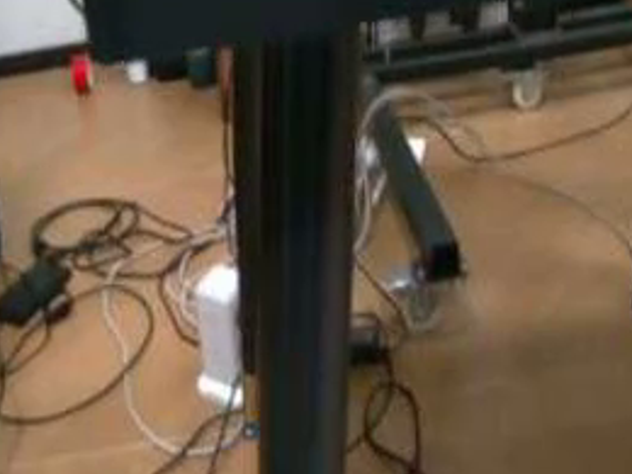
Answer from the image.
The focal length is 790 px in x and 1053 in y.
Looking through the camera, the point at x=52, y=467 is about 1.223 m away.
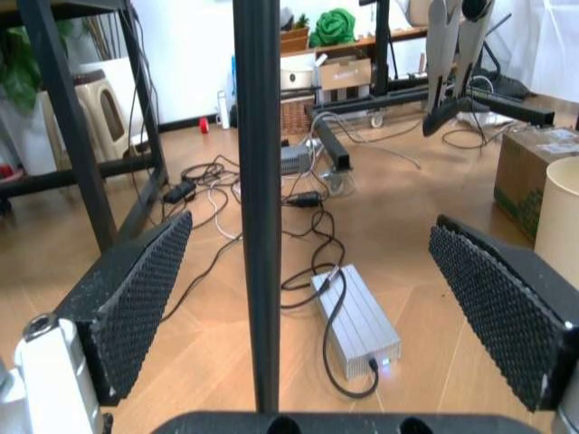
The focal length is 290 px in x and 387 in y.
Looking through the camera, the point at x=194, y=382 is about 0.683 m away.
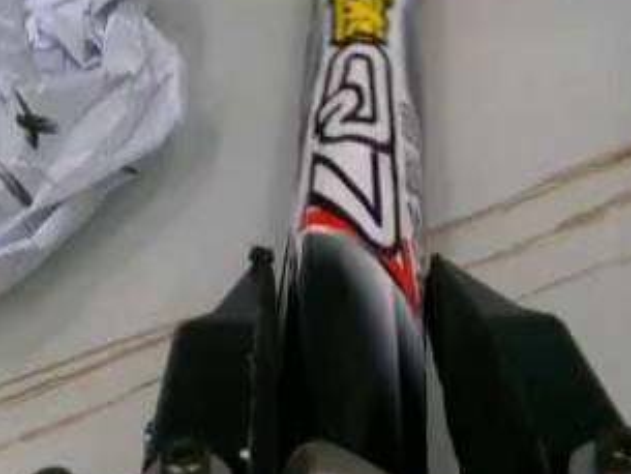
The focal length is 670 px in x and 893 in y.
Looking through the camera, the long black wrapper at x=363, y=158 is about 0.144 m away.
